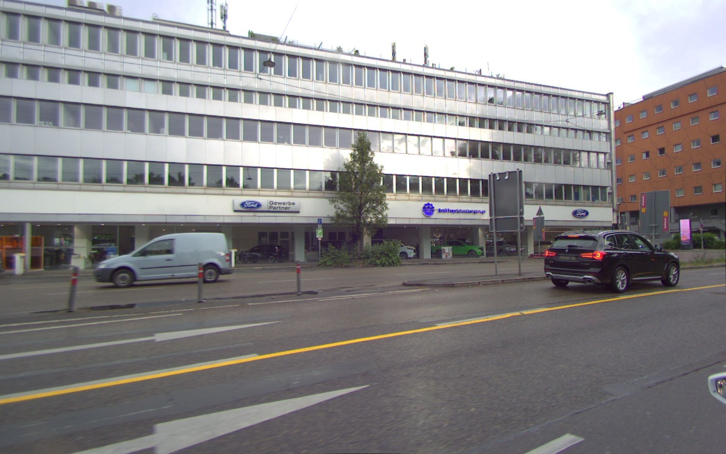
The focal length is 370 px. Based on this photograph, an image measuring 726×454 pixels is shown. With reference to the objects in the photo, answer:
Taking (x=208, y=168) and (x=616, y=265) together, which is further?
(x=208, y=168)

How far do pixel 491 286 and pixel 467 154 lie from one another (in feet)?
86.2

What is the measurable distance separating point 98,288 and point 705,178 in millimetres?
84789

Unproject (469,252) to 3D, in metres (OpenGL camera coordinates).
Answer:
(10.04, -2.07, -36.02)

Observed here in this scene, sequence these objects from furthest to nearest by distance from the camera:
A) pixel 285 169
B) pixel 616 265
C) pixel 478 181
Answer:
pixel 478 181 > pixel 285 169 > pixel 616 265

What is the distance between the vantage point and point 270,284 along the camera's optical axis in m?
12.1

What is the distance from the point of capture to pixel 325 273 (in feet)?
51.1

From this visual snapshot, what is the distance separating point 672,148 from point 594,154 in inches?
1700

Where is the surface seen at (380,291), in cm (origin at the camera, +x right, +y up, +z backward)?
(38, -155, -978)

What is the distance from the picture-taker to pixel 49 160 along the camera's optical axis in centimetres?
2564

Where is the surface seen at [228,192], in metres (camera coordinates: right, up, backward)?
(-10.09, 2.61, -27.45)

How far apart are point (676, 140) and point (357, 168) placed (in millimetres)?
71403

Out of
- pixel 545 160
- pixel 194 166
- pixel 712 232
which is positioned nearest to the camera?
pixel 194 166

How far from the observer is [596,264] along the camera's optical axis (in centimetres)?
939

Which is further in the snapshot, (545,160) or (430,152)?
(545,160)

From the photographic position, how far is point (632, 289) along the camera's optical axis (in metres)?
9.66

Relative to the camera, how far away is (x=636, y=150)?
74419 mm

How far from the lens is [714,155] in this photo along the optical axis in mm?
62413

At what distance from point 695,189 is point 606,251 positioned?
75762mm

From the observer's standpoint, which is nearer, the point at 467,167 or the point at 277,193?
the point at 277,193

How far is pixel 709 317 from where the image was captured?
659cm

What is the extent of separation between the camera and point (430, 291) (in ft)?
31.9

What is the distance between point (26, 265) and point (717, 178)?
89.3 metres
